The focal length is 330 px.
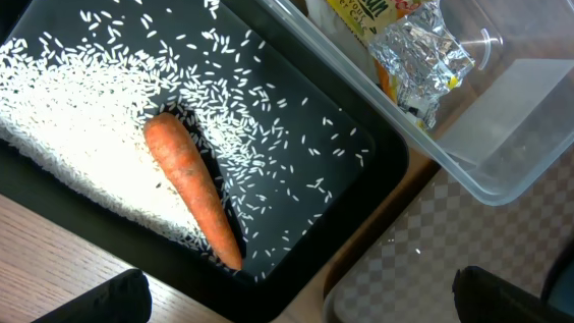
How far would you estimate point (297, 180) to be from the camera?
0.27 m

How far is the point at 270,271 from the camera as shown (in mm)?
289

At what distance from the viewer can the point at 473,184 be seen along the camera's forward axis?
0.589 ft

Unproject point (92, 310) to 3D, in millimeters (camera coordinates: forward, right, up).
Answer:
(75, -44, -34)

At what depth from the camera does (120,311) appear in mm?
85

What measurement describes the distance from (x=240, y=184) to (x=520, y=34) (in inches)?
9.37

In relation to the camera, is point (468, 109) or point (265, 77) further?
point (468, 109)

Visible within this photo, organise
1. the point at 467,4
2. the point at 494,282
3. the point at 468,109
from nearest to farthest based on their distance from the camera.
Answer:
the point at 494,282, the point at 467,4, the point at 468,109

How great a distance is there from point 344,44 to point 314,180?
0.350 feet

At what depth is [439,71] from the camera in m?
0.22

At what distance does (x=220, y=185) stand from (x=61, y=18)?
15.1 centimetres

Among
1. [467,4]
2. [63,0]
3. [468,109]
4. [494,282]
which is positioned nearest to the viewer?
[494,282]

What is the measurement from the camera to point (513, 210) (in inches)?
11.88

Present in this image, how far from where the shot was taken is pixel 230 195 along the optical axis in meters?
0.26

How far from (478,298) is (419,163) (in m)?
0.21

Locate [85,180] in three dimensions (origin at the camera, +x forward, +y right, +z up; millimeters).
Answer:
(248, -148, -14)

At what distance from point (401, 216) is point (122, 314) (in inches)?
9.78

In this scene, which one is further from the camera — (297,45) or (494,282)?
(297,45)

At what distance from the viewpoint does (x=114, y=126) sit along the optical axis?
0.787 feet

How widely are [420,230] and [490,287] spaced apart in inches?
9.22

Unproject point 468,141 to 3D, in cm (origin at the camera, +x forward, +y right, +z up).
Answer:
(23.3, 13.1, 1.5)

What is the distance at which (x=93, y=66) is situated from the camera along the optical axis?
0.749 feet

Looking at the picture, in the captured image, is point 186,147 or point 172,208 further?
point 172,208
